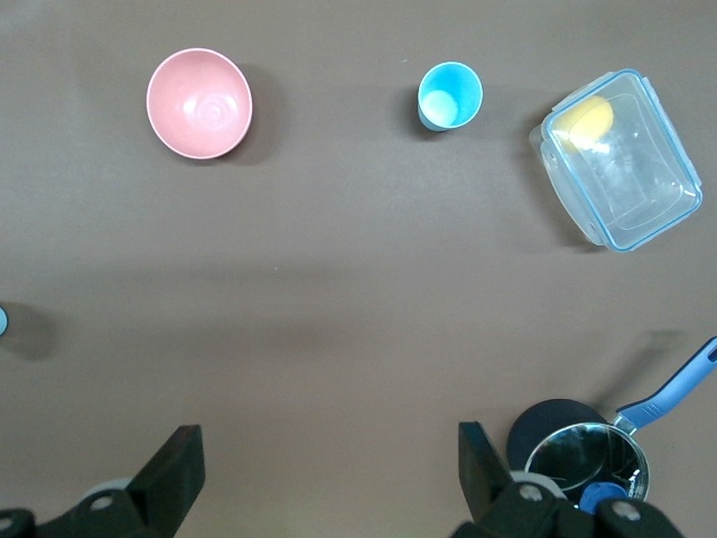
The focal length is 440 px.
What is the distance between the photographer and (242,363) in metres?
0.64

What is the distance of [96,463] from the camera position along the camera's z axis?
671 millimetres

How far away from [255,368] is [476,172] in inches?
16.77

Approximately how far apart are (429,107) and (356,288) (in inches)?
10.59

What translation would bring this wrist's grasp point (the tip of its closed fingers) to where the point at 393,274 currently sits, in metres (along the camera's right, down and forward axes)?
(0.058, -0.055, 0.458)

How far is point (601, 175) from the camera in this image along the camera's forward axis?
0.55 meters

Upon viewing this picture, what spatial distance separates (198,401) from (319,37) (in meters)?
0.55

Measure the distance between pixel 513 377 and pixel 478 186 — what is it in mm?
285

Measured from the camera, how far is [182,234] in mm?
617

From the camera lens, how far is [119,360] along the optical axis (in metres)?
0.65

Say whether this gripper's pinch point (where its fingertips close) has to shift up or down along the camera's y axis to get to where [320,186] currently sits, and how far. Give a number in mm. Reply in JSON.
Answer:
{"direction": "up", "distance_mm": 177}

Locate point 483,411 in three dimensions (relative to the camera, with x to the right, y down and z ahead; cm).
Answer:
(18.4, 21.2, 65.0)

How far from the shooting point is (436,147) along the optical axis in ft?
1.95

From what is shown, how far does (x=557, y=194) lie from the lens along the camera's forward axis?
23.74 inches

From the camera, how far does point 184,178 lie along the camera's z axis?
0.61 meters

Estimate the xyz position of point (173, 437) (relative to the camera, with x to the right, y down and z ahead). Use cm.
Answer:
(-6.0, 5.3, 13.8)

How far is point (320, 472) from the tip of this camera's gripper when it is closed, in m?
0.57

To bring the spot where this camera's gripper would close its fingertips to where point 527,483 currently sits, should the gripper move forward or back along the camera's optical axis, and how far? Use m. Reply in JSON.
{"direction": "back", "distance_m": 0.055}

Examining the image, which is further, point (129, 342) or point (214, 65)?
point (129, 342)

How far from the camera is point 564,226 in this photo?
0.61 metres

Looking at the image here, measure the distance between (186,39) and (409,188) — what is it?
14.26 inches

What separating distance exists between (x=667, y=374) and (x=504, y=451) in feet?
0.87

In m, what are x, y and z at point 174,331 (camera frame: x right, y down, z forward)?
(-0.276, 0.089, 0.638)

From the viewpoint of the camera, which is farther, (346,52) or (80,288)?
(80,288)
